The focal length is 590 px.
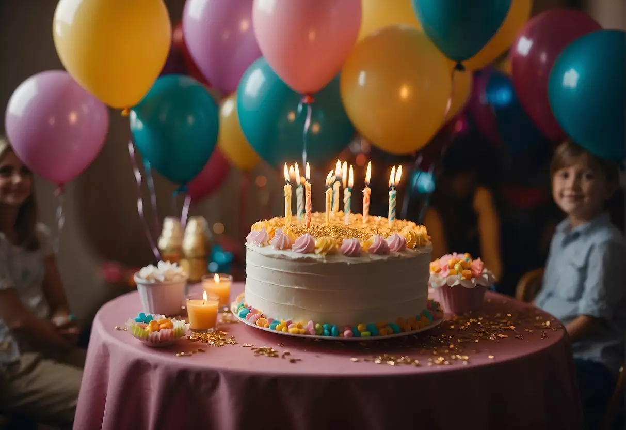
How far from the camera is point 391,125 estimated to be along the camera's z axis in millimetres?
2359

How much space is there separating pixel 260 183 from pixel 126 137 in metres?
1.15

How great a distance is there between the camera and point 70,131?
2.48 m

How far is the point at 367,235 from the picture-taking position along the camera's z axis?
6.56 feet

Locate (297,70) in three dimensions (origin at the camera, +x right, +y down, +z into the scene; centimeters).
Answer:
(-6, -55, 226)

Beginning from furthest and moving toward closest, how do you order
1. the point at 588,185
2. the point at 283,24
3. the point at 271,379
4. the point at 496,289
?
the point at 496,289
the point at 588,185
the point at 283,24
the point at 271,379

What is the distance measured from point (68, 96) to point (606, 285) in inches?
92.7

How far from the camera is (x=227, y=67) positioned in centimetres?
264

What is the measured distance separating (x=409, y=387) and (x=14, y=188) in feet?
6.35

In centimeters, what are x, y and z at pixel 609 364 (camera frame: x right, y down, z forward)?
(122, 61, 241)

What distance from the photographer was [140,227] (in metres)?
4.52

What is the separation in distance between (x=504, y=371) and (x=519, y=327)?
0.41 m

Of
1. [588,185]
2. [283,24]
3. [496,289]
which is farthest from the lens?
[496,289]

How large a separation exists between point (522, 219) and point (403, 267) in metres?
2.47

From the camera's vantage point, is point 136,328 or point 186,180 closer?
point 136,328

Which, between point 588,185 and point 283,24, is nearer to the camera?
point 283,24

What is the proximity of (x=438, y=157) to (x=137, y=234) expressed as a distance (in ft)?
7.74

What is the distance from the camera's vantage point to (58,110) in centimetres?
245

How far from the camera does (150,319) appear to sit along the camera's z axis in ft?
6.15

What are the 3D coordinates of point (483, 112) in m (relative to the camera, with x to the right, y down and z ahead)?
(1.02, -0.61, 3.50)

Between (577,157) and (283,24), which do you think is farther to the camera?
(577,157)

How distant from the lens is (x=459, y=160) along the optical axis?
4.02 metres

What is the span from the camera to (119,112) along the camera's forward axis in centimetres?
430
